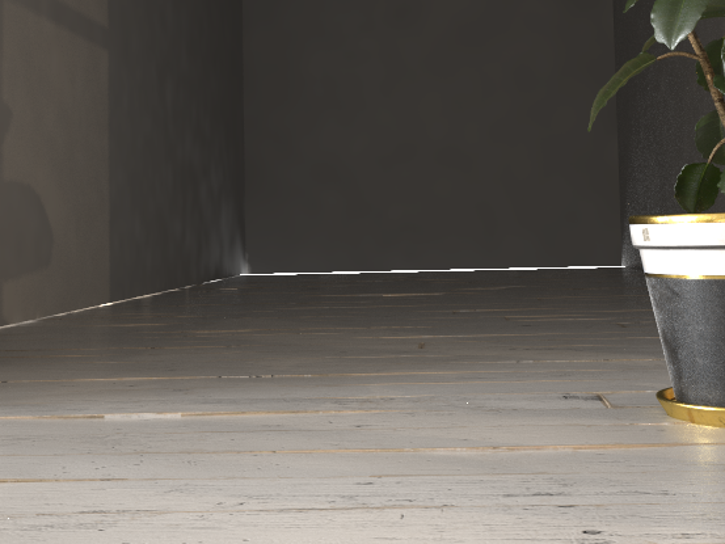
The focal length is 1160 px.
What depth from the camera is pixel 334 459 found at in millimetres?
1483

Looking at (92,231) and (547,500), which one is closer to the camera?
(547,500)

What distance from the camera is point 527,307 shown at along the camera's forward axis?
4102 mm

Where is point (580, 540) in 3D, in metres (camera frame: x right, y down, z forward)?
(0.20, 0.24, 1.06)

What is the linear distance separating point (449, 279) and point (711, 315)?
4962 millimetres

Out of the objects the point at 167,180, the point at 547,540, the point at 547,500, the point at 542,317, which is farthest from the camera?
the point at 167,180

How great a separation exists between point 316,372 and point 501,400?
1.78 feet

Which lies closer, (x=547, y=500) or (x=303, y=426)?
(x=547, y=500)

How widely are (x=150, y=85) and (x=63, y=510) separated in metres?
4.61

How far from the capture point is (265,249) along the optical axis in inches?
325

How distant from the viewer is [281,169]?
8.21 m

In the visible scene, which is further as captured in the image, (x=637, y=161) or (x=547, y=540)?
(x=637, y=161)

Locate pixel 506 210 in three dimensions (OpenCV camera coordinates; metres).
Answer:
(1.01, -0.43, 8.11)

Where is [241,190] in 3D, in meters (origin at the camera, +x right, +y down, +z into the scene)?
(-0.84, -0.57, 8.12)

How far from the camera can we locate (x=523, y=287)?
547 centimetres

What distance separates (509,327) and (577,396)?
1.39 m

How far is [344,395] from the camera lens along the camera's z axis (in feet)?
6.68

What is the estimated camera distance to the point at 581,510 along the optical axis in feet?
3.83

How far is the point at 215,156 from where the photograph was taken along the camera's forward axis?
723 centimetres

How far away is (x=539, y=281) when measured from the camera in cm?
613

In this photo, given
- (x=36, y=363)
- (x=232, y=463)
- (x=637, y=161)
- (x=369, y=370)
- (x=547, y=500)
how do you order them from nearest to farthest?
(x=547, y=500) → (x=232, y=463) → (x=369, y=370) → (x=36, y=363) → (x=637, y=161)

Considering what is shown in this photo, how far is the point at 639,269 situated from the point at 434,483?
20.3 ft

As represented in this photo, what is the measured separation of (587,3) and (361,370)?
6205mm
